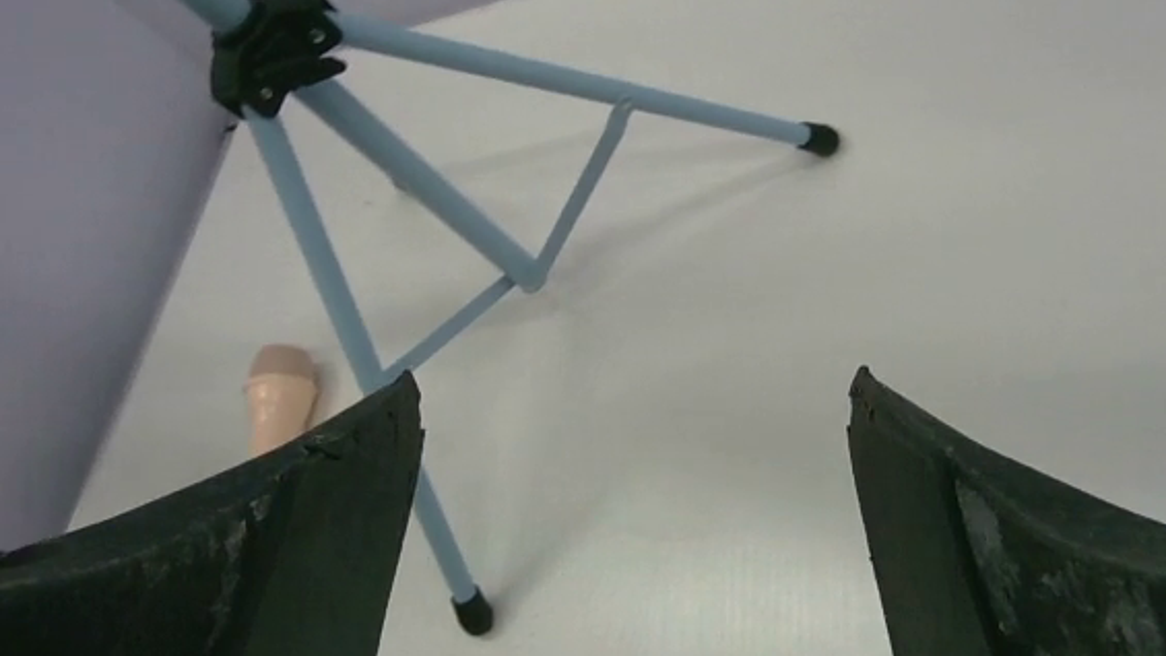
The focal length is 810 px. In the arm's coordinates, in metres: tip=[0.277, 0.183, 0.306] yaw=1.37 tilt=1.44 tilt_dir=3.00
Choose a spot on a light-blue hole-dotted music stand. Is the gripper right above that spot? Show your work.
Light-blue hole-dotted music stand: pixel (273, 40)
Where the gripper would land: (913, 635)
Offset right in the image ≈ -0.175 m
Offset up in the image ≈ 0.203 m
Image right, in the arm's axes = (cos(yaw), sin(yaw)) = (cos(1.37), sin(1.37)) = (0.199, 0.980)
Image up, in the arm's axes = (-sin(yaw), cos(yaw)) = (-0.980, 0.199)
Move = offset right × image right + offset up × image up = -0.175 × (0.199, 0.980) + 0.203 × (-0.980, 0.199) = (-0.234, -0.131) m
New position = tip + move = (0.277, 0.183) + (-0.234, -0.131) = (0.043, 0.052) m
Distance to move = √((-0.234)² + (-0.131)²) = 0.268 m
Lined up (within 0.02 m)? 0.268 ≥ 0.02, so no
